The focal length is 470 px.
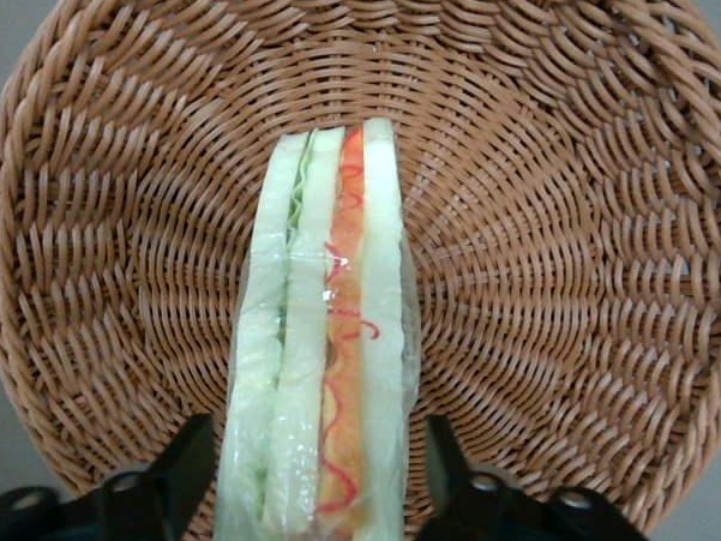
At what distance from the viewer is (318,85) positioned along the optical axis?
0.196 meters

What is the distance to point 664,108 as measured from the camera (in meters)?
0.159

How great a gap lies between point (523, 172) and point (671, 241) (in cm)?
6.1

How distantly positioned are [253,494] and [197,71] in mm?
162

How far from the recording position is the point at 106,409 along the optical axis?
0.682 ft

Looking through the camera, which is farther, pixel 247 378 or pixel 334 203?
pixel 334 203

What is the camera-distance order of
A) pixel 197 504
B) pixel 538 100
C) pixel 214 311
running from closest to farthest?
1. pixel 197 504
2. pixel 538 100
3. pixel 214 311

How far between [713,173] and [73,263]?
246 mm

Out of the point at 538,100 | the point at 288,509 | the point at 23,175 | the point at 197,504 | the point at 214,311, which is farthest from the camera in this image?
the point at 214,311

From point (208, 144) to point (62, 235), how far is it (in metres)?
0.070

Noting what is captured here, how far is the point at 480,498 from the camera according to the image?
104 mm

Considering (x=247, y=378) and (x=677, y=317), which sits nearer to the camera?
(x=247, y=378)

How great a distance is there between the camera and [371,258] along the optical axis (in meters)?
0.144

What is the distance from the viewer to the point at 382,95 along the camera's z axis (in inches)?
7.74

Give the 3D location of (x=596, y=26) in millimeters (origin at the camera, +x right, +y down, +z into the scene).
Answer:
(79, -81, 157)

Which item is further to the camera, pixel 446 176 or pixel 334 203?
pixel 446 176

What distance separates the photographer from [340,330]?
0.435ft

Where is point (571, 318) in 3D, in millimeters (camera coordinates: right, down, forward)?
(95, 22, 209)

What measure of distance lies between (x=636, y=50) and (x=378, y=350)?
12.9 cm

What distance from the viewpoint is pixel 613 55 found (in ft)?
0.522

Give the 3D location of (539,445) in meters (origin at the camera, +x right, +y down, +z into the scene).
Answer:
(0.085, 0.084, 0.220)

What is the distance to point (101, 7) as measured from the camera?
0.153m

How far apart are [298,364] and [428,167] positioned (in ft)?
0.367
